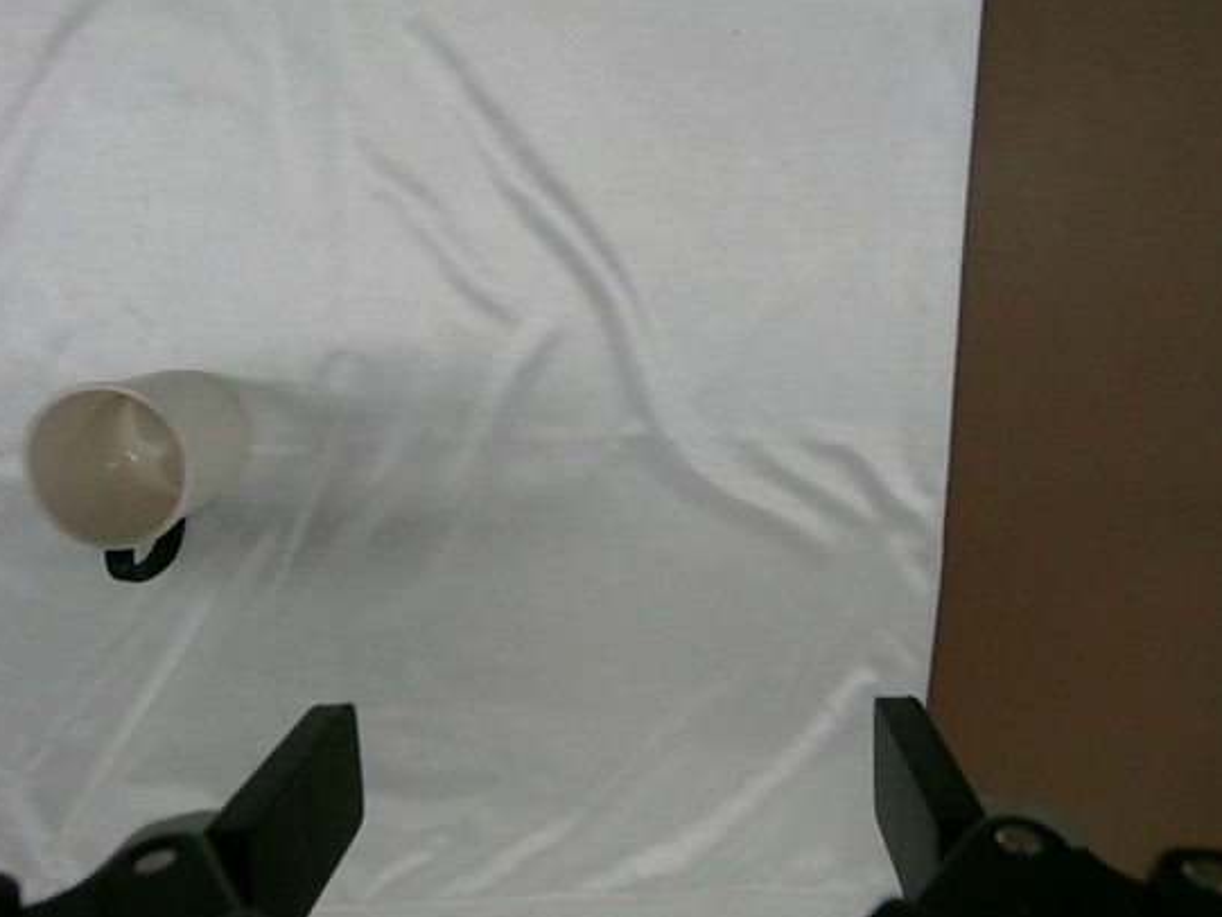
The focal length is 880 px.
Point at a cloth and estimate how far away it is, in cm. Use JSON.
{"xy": [550, 199], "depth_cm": 54.6}
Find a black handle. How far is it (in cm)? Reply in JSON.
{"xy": [143, 570], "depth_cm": 54.8}
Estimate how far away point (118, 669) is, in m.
0.59
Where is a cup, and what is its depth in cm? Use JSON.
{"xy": [123, 457], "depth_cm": 55.6}
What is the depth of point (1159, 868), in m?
0.10
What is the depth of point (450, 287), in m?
0.55
